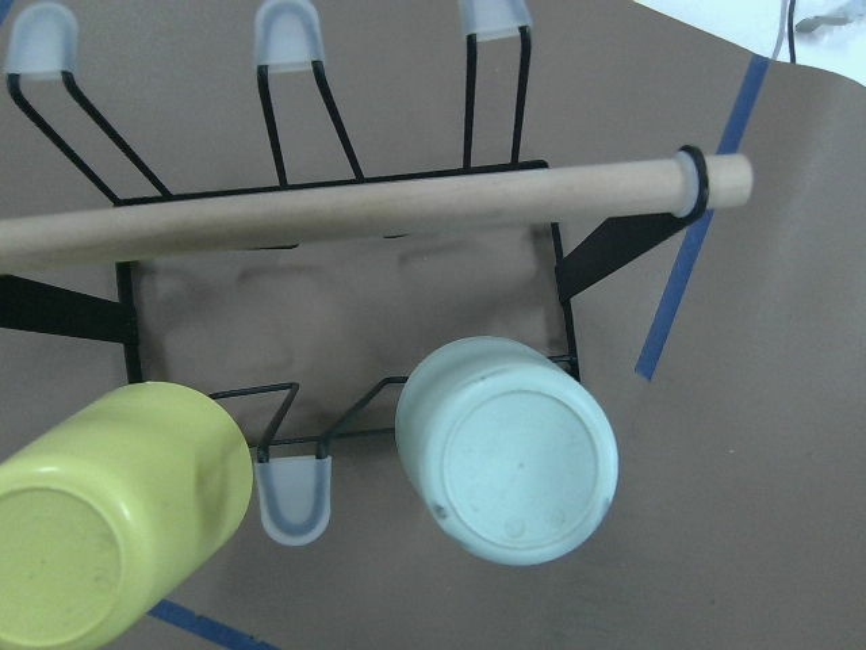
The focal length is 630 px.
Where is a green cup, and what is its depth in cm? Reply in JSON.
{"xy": [510, 451], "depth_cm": 17.9}
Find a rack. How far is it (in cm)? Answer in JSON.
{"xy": [590, 260], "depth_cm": 26.5}
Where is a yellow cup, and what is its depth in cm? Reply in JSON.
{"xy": [114, 515], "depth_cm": 16.9}
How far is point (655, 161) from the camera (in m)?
0.166
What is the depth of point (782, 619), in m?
0.327
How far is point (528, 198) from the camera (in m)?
0.161
